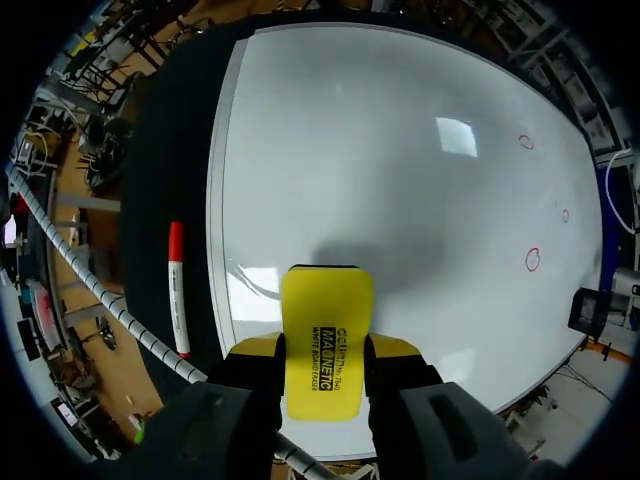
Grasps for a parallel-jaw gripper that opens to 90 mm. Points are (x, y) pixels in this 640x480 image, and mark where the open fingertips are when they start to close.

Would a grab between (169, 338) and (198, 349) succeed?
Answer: No

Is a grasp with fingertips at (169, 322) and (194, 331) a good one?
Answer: Yes

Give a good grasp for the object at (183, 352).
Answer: [[166, 293], [191, 299]]

